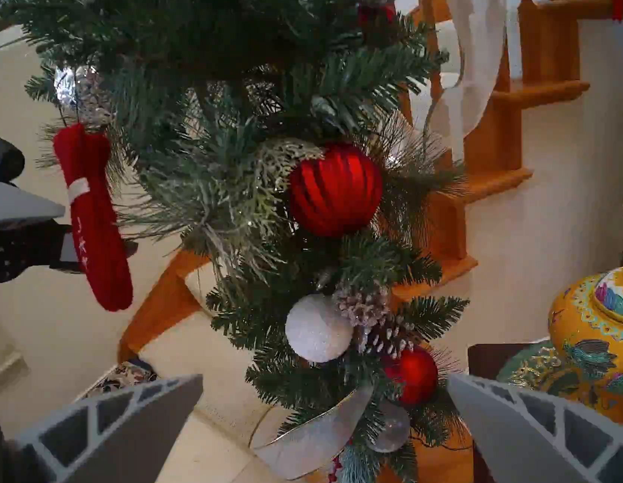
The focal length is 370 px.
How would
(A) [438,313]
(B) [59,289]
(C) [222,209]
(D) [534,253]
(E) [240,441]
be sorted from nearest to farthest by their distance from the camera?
(C) [222,209], (A) [438,313], (D) [534,253], (E) [240,441], (B) [59,289]

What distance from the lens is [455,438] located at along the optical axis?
84.7 centimetres

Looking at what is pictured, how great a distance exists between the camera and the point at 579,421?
0.068 metres

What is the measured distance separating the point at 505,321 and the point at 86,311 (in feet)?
5.356

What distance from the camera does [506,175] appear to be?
34.20 inches

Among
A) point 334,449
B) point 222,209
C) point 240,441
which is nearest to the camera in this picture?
point 222,209

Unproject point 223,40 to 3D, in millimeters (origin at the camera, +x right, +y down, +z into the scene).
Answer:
(-64, -146, 262)

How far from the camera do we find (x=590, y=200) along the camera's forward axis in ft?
3.019

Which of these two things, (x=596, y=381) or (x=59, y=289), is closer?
(x=596, y=381)

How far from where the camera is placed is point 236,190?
243 mm

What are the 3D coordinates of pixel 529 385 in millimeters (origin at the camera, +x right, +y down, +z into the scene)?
(268, 173, 403)

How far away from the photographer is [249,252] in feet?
0.797

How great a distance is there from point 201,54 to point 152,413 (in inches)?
9.84

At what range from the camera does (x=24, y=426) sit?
1.289m

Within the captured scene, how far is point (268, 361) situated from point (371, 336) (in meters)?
0.202

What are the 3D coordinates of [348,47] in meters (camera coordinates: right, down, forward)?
(0.026, -0.139, 0.260)

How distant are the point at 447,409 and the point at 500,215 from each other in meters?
0.624

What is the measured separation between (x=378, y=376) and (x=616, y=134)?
982 mm

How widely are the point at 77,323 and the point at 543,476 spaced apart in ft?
5.846

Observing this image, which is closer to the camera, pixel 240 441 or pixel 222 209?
pixel 222 209

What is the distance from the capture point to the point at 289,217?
0.308 m

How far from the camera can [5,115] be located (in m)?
1.208
